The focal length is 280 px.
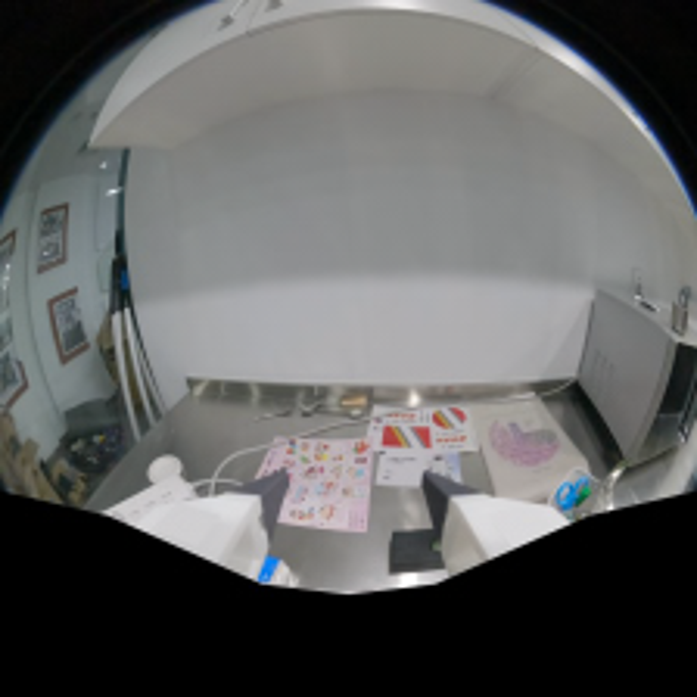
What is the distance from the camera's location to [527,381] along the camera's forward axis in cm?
59.1

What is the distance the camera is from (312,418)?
0.61 m

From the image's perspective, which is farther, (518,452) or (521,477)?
(518,452)

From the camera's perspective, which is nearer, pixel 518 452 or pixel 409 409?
pixel 518 452

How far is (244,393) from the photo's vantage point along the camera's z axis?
0.71 meters

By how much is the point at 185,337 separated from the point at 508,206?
896mm

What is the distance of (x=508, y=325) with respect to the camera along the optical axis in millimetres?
550

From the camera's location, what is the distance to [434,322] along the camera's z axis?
0.58 m

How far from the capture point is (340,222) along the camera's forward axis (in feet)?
1.70

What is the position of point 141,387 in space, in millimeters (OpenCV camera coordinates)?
(-676, 121, 691)

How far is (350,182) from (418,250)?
0.20 metres

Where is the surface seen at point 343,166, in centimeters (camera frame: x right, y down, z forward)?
(-1.0, -37.8, 46.5)

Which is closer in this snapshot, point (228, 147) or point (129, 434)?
point (228, 147)

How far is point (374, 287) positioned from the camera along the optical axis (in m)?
0.56

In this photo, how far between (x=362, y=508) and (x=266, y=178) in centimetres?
66.9

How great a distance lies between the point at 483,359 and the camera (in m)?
0.59

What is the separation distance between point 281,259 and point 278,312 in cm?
12.5

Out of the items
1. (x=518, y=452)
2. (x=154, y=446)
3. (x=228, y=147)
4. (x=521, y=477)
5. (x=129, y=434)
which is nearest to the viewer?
(x=521, y=477)

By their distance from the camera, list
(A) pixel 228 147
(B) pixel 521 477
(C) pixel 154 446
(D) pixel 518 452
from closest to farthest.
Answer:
(B) pixel 521 477
(D) pixel 518 452
(A) pixel 228 147
(C) pixel 154 446

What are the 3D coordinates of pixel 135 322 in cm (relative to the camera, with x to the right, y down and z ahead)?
(-73.7, -9.8, 72.0)

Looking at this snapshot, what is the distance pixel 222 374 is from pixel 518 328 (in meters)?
0.79

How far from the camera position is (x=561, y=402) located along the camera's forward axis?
1.750ft

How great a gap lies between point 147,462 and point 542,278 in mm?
999
